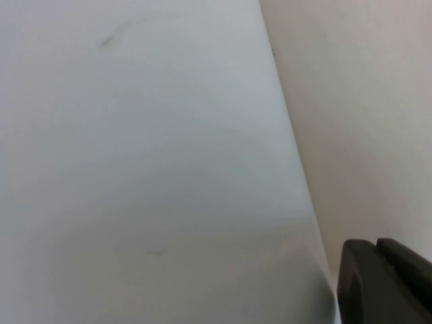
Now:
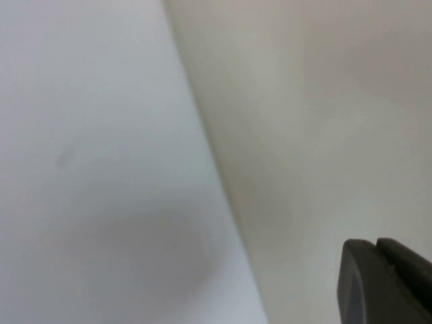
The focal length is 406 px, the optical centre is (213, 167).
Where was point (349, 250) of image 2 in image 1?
on the gripper
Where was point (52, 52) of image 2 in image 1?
out of view
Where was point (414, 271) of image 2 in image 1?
on the gripper
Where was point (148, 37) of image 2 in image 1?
out of view
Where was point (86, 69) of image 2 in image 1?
out of view
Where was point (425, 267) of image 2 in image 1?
on the gripper
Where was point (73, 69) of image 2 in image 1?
out of view
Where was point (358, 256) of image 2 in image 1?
on the gripper
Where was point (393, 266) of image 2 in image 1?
on the gripper
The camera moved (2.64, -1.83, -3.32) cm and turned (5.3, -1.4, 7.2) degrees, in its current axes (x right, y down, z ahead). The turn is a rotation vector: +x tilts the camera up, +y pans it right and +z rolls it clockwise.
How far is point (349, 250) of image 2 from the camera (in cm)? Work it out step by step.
Match in image 1: it moves with the camera, so can't triangulate
Estimated depth ~ 10.6 cm
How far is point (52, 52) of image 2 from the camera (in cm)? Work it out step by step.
Match in image 1: out of view, so can't triangulate
Estimated depth ~ 17.4 cm
